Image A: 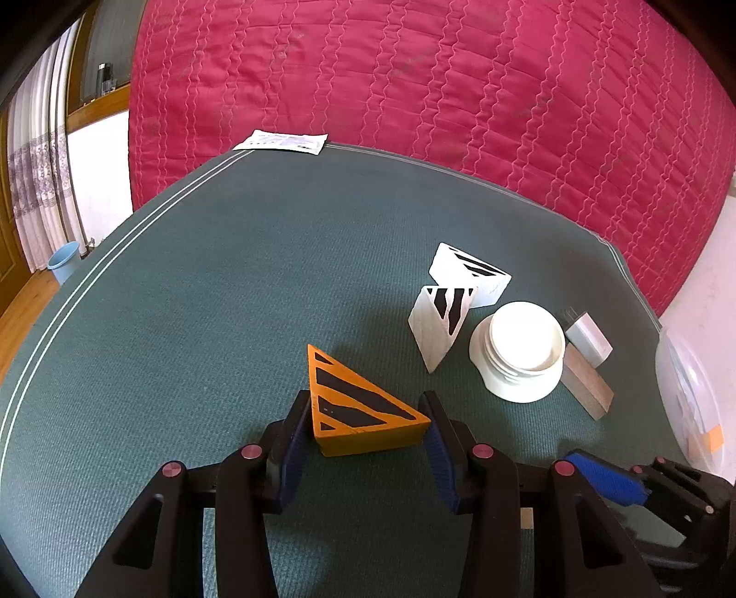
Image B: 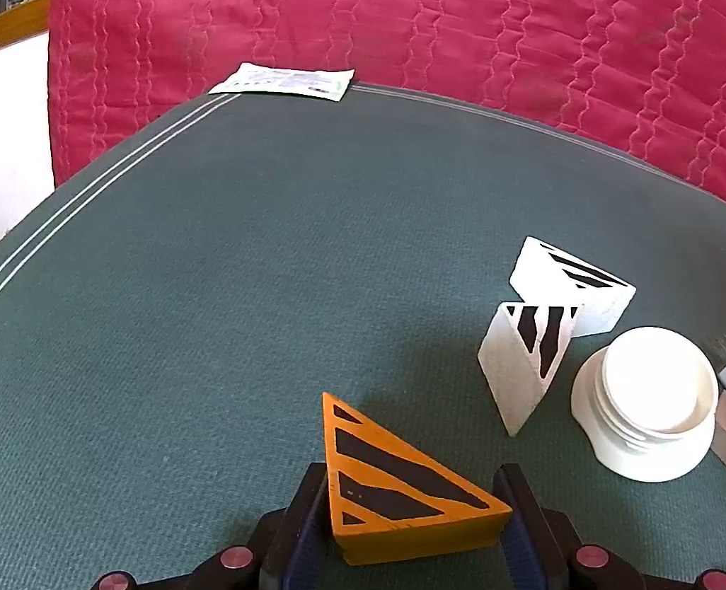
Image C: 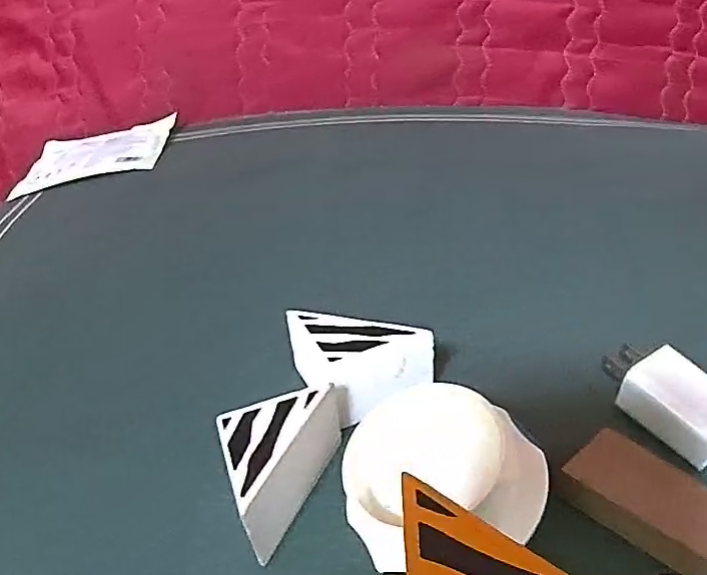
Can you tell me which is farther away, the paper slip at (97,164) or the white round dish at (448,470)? the paper slip
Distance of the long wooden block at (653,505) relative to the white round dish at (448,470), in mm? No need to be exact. 68 millimeters
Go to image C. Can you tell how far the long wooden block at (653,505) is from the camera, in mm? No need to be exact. 166 millimeters
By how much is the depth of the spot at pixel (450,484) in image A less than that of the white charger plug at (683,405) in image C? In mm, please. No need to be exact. 120 millimeters
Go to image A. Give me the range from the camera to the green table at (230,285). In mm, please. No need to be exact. 175 millimeters
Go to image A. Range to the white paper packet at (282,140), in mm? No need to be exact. 402 millimeters
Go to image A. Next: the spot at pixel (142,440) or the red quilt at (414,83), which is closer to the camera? the spot at pixel (142,440)
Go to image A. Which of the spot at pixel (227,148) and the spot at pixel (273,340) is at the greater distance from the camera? the spot at pixel (227,148)
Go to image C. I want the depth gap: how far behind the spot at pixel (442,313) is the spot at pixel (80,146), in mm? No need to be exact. 263 millimeters
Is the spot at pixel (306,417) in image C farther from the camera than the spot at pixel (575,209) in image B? no
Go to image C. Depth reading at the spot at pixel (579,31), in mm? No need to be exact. 511 millimeters
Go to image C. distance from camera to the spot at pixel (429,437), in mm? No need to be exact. 174 millimeters
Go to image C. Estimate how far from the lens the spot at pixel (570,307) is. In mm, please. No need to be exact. 279 millimeters
